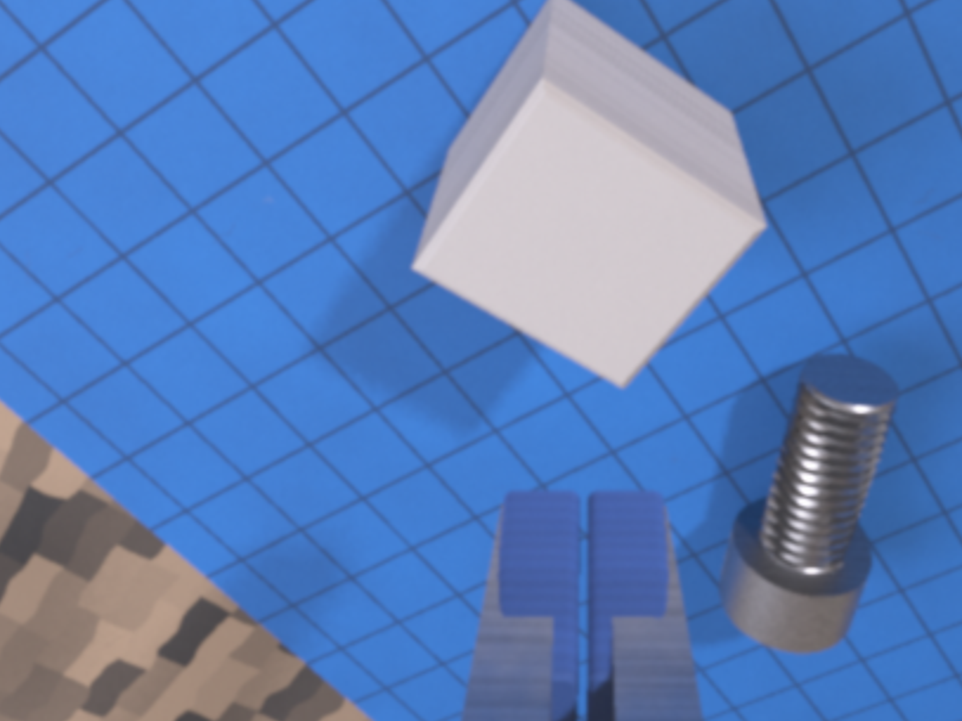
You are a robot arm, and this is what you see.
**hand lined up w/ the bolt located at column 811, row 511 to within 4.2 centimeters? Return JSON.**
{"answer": false}

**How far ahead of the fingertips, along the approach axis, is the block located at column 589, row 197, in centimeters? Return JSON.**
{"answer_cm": 4.4}

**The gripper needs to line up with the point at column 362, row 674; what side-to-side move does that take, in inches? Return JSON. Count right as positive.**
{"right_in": -2.4}

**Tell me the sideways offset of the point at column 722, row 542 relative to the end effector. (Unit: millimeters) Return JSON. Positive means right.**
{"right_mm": 33}

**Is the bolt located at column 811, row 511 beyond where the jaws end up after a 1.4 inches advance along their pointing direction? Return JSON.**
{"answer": true}

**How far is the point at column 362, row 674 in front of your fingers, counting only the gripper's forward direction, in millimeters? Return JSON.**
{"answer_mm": 88}

